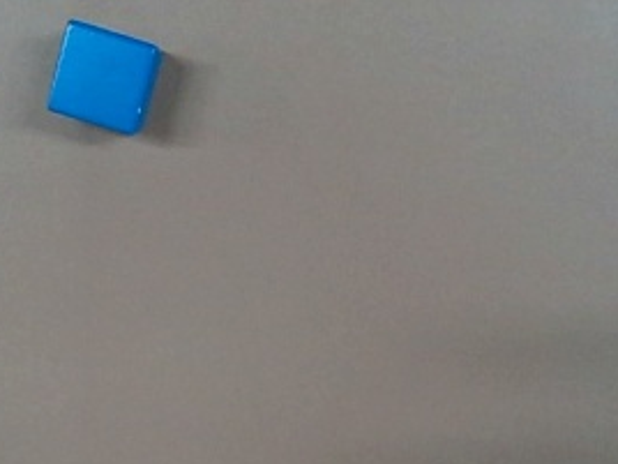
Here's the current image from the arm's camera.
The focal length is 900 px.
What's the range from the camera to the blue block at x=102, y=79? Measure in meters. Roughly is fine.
approx. 0.48 meters
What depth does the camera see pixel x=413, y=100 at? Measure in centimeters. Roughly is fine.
approx. 54 centimeters
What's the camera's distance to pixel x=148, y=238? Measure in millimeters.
approx. 540 millimeters
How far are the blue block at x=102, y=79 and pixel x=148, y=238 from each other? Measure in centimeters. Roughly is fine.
approx. 10 centimeters
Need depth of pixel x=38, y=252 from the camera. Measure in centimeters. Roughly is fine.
approx. 54 centimeters
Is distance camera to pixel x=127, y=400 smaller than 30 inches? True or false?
true
